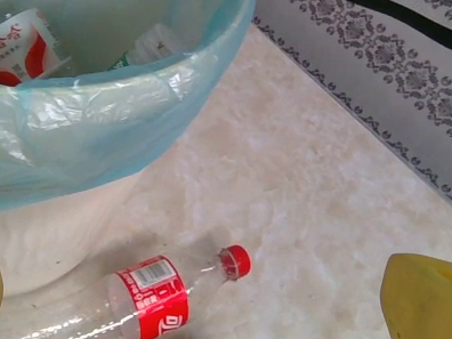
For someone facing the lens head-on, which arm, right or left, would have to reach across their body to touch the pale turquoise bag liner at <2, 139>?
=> left
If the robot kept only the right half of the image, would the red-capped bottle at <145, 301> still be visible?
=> no
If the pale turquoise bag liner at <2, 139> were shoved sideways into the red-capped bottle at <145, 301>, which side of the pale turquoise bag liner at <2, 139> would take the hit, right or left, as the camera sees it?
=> right
